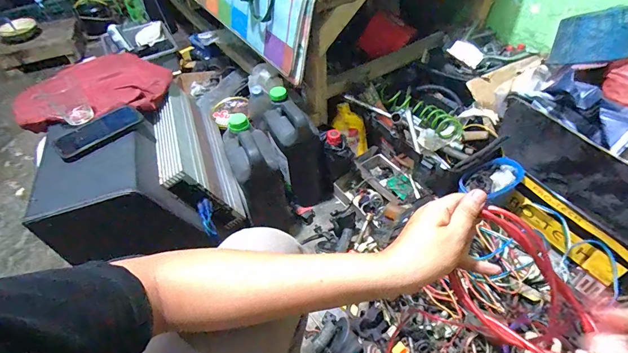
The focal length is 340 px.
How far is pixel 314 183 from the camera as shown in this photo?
1007mm

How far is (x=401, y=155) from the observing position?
1.004 metres

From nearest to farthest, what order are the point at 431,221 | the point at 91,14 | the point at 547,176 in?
the point at 431,221 < the point at 547,176 < the point at 91,14

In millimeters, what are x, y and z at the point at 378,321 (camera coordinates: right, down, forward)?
(138, 310, 726)

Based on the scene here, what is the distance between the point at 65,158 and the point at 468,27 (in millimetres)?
1156

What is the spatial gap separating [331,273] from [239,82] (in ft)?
3.342

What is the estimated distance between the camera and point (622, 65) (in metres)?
0.692

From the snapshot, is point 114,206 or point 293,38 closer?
point 114,206

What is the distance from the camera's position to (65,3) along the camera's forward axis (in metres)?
1.862

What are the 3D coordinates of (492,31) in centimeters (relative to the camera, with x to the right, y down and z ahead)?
(57.6, -46.7, 109.4)

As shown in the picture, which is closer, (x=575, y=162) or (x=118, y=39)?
(x=575, y=162)

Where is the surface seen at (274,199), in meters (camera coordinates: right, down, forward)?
(-0.106, 0.062, 0.918)

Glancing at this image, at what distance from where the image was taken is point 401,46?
1.101 m

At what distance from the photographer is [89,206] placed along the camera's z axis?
58.5 centimetres

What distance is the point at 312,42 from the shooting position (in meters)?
0.785

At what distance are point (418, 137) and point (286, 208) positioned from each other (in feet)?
1.391

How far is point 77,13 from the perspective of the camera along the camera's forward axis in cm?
182.3

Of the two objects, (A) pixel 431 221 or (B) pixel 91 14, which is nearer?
(A) pixel 431 221

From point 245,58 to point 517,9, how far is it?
0.953 metres

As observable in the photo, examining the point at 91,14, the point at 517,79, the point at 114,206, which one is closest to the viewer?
the point at 114,206

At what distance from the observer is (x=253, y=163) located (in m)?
0.780

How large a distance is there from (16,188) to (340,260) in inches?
50.74

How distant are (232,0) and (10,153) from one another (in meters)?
1.056
